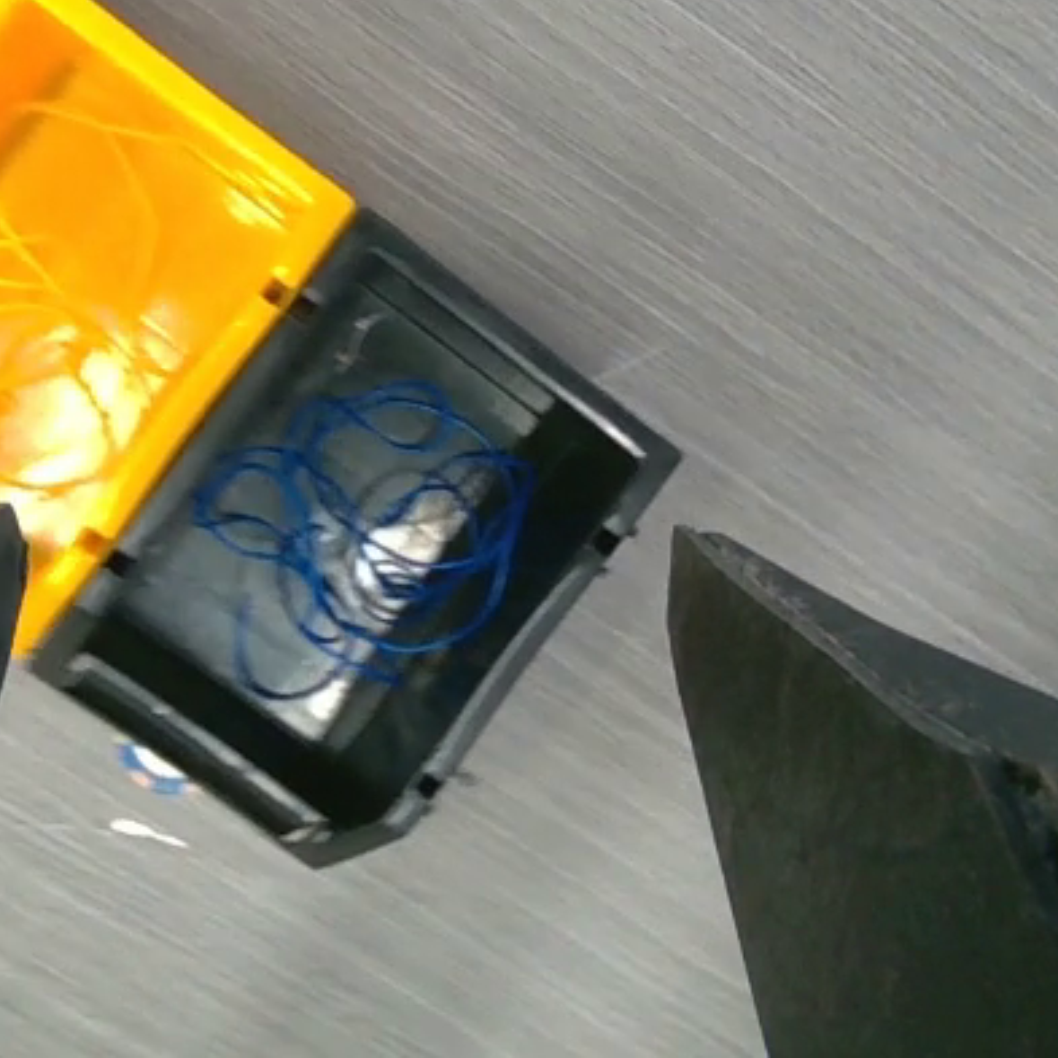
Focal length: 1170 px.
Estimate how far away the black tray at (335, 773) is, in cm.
37.4
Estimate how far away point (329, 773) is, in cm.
40.2
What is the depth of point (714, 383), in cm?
42.2
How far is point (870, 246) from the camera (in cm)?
42.3
